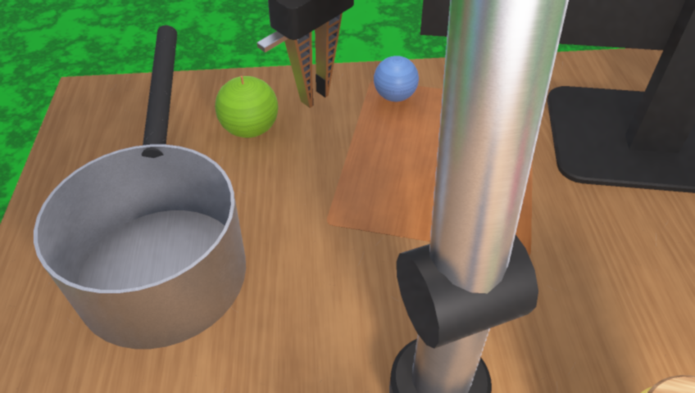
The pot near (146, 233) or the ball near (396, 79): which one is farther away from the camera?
the ball

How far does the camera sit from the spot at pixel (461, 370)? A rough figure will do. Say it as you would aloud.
forty-two centimetres

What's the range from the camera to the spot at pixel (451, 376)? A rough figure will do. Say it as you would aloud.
forty-two centimetres

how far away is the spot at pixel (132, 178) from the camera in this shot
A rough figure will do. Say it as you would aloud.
sixty centimetres

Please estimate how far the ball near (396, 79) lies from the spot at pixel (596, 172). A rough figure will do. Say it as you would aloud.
twenty-five centimetres

